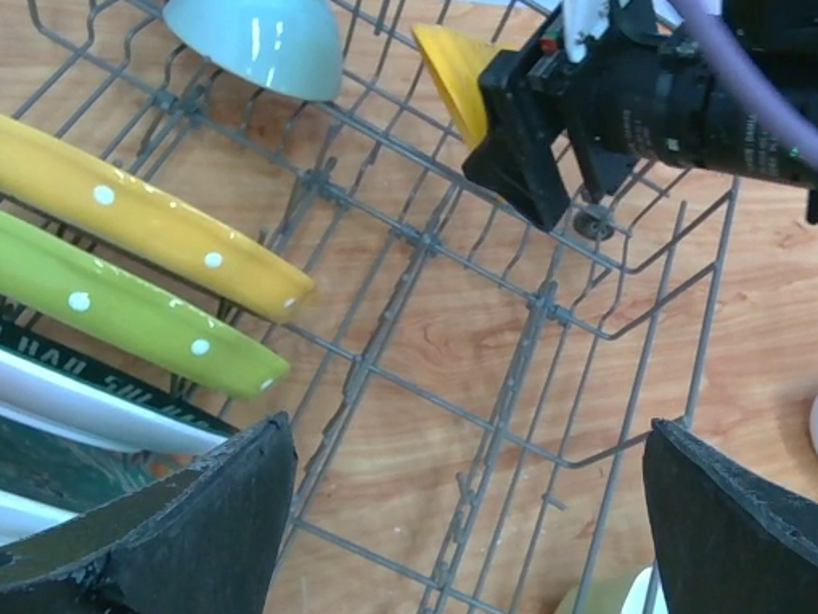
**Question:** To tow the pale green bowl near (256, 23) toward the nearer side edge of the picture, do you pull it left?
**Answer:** yes

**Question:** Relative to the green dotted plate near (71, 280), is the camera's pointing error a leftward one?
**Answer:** no

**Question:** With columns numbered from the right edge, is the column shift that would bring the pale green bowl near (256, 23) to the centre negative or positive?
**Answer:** negative

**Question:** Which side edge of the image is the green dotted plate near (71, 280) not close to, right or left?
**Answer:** right

